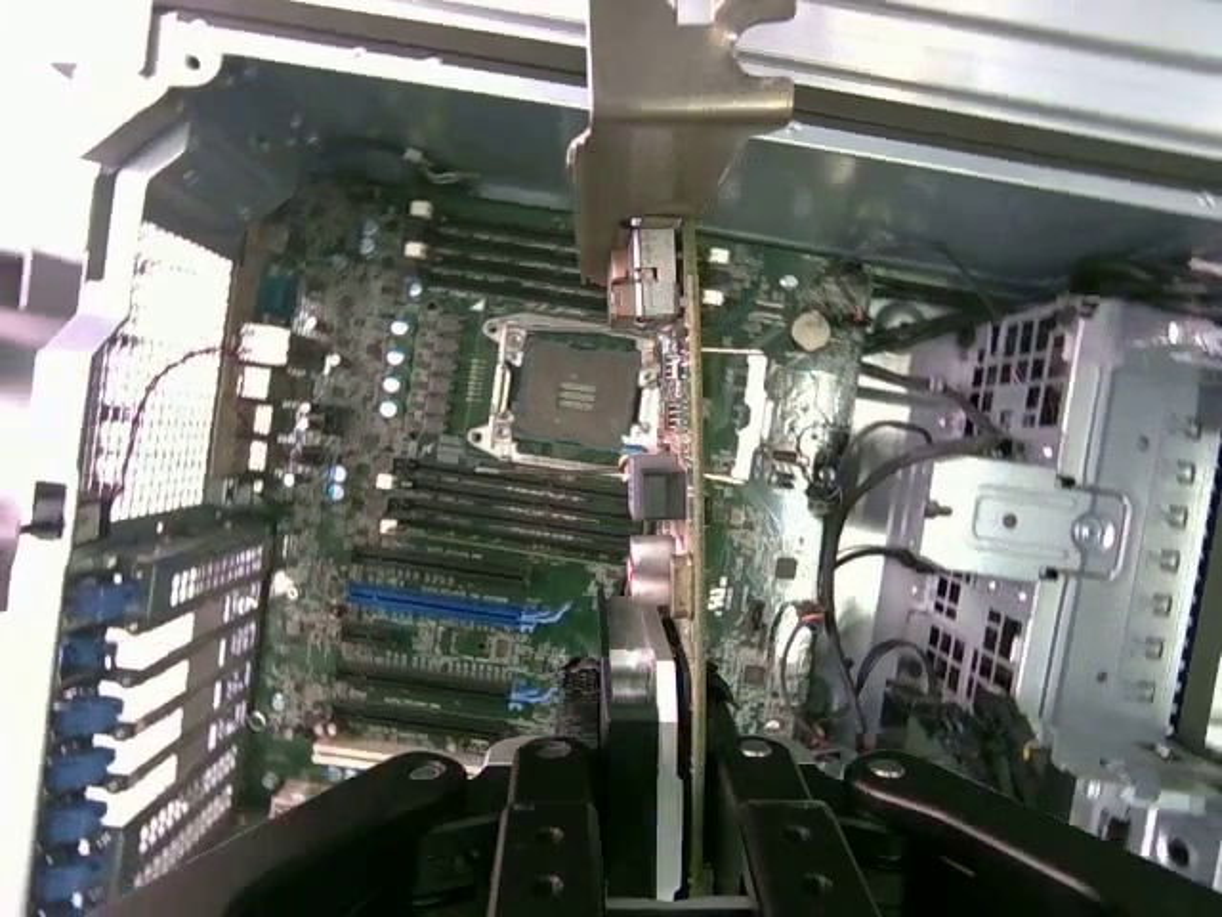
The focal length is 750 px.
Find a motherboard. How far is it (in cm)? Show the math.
Location: (468, 459)
Endpoints: (249, 483), (820, 530)
Apparent size = √((820 - 249)² + (530 - 483)²) = 573 px
Physical size ≈ 29.0 cm
Depth = focal length × physical size / apparent size = 750 × 29.0 / 573 = 38.0 cm
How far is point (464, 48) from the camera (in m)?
0.231
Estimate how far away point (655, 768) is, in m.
0.111
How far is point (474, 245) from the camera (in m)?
0.377
